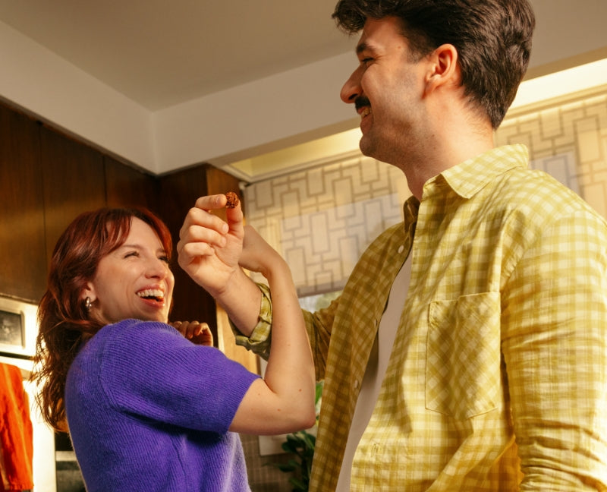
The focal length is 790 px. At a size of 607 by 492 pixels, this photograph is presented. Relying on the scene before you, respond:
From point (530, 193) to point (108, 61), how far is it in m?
3.28

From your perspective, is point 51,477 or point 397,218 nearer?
point 51,477

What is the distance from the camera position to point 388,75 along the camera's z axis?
4.72 ft

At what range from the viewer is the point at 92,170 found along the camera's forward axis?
4.05 metres

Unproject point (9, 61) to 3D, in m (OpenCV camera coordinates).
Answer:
(-1.33, -0.83, 3.57)

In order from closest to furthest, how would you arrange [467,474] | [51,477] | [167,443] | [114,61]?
1. [467,474]
2. [167,443]
3. [51,477]
4. [114,61]

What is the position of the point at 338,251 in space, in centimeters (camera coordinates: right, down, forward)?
(20, 3, 458)

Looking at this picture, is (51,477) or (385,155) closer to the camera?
(385,155)

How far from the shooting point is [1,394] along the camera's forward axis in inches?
117

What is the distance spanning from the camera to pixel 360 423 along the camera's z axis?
1.32 m

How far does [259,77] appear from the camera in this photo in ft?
14.2

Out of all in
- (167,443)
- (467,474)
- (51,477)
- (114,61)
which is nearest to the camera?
(467,474)

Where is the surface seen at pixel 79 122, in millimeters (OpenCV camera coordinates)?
(-1119, -615, 3955)

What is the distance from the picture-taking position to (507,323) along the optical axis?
1.07 metres

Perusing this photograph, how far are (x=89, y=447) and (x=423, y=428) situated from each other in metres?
0.65

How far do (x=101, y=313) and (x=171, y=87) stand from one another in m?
2.86

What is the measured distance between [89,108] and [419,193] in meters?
3.00

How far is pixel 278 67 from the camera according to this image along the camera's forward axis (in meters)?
4.24

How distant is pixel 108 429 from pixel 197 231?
1.24 ft

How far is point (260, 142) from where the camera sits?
4.25 m

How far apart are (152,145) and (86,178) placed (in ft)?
2.16

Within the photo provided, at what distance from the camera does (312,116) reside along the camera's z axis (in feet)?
13.5

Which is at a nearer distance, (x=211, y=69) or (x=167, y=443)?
(x=167, y=443)
